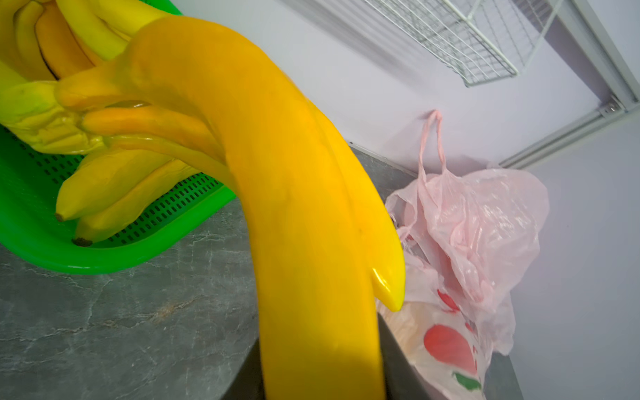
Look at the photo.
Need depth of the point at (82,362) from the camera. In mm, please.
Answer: Maybe 211 millimeters.
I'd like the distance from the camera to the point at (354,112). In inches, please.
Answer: 20.5 inches.
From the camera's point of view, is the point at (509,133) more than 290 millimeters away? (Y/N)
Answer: Y
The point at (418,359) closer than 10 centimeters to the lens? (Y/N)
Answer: N
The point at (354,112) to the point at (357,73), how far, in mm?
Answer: ~82 millimeters
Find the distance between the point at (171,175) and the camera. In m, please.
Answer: Somewhere near 0.278 meters.
